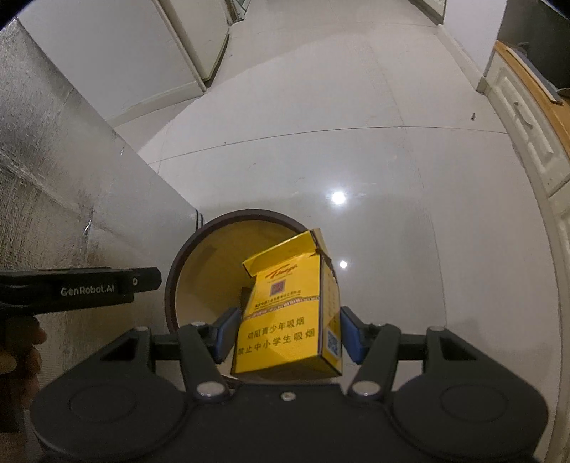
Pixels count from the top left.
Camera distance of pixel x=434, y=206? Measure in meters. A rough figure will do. Roughly 0.59 meters.
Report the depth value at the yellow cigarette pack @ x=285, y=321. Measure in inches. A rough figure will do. Estimated at 5 inches.
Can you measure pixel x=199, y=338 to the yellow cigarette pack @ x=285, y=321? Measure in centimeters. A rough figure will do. Approximately 4 centimeters.
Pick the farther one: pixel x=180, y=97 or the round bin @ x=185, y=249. The more distant is pixel x=180, y=97.
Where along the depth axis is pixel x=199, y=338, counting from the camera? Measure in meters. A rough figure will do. Depth: 0.08 meters.
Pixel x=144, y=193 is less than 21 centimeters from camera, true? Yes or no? No.
